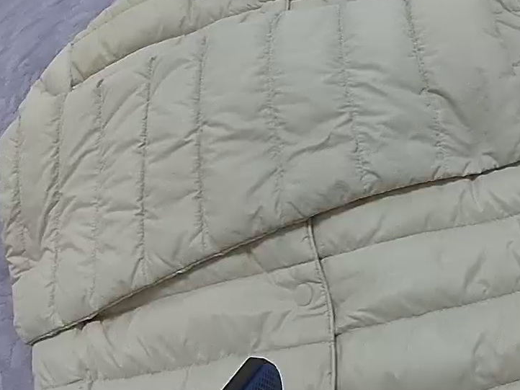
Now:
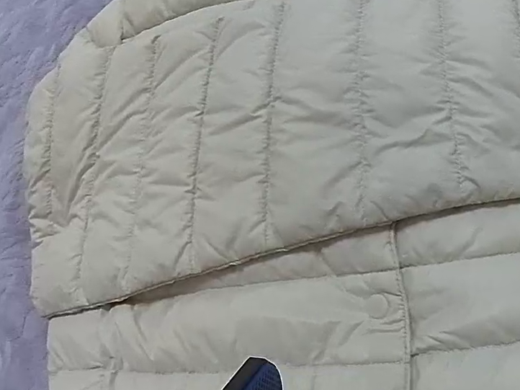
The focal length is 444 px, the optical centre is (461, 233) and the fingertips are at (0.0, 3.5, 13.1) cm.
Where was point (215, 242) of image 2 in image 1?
[163, 255]
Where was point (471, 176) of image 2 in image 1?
[372, 169]
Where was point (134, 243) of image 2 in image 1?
[97, 265]
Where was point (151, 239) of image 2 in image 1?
[111, 260]
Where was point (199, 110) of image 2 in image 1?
[141, 141]
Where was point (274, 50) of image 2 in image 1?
[199, 80]
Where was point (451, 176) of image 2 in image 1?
[355, 172]
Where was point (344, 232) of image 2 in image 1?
[268, 232]
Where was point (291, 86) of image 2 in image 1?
[215, 111]
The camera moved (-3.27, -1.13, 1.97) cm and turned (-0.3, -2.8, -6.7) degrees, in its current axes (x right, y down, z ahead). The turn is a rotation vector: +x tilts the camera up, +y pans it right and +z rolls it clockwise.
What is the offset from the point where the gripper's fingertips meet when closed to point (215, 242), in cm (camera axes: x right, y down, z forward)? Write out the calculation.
In image 1: (163, 255)
Lens distortion: too large to triangulate
Depth by eye ≈ 17.9 cm
Right of the camera ≈ -11.1 cm
Down from the camera ≈ 0.4 cm
Offset = (right, down, depth) - fingertips = (-11.1, 0.4, 17.9) - (0.0, 3.5, 13.1) = (-11.1, -3.1, 4.8) cm
Between the fingers? no
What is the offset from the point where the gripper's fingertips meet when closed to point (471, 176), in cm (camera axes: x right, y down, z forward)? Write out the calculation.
In image 1: (372, 169)
Lens distortion: small
With the camera's turn undone = (372, 169) rotated by (0.3, 2.8, 6.7) degrees = (402, 159)
Parallax in x = 402 - 471 = -69 px
Pixels from centre = 402 - 461 = -59 px
Depth = (focal length * move right - pixels from centre * move ahead) / parallax = (444 * (-3.27) - (-59) * 1.97) / (-69) = (-1451.88 - (-116.23)) / (-69) = -1335.65 / (-69) = 19.4 cm
Right of the camera = (x - centre x) * depth / focal length = (471 - 461) * 19.4 / 444 = 0.4 cm
Down from the camera = (y - centre y) * depth / focal length = (176 - 233) * 19.4 / 444 = -2.5 cm
Offset = (right, down, depth) - fingertips = (0.4, -2.5, 19.4) - (0.0, 3.5, 13.1) = (0.4, -6.0, 6.3) cm
Between the fingers? no
